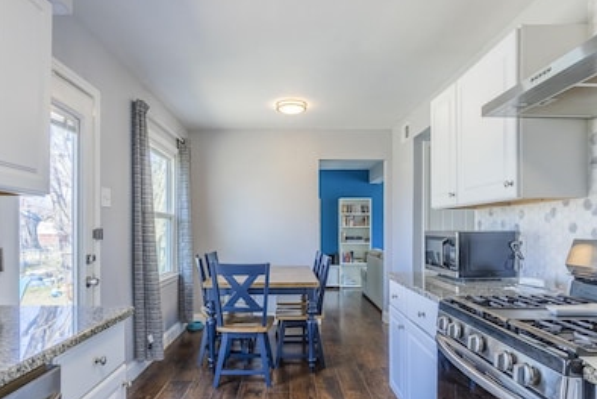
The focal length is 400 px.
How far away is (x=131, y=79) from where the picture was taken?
133 inches

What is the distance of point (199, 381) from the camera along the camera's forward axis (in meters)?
2.96

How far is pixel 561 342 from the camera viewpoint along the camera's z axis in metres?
0.96

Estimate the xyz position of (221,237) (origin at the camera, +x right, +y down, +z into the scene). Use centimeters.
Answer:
(-98, 51, 510)

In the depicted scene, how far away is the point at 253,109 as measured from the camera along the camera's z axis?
4.32 m

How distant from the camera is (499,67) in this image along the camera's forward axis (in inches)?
73.7

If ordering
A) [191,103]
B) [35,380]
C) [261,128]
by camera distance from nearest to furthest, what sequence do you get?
[35,380], [191,103], [261,128]

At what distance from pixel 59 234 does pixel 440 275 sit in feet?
7.62

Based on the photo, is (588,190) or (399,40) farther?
(399,40)

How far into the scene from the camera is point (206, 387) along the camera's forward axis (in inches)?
112

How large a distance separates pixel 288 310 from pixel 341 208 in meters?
4.67

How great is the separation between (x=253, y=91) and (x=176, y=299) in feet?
7.98

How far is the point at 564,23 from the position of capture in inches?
77.6

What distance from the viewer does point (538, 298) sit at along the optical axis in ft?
5.15

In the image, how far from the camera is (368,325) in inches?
186

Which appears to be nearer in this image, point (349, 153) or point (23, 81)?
point (23, 81)

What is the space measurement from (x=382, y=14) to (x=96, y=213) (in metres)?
2.21

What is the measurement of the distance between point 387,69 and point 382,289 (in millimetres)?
3010

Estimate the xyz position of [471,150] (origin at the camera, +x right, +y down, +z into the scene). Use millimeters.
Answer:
(946, -255, 2149)

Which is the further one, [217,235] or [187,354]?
[217,235]

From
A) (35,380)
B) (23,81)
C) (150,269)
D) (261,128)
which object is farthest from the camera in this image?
(261,128)

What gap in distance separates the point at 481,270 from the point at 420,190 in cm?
223

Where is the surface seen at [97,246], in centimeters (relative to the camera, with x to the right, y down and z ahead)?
(-133, 32, 266)
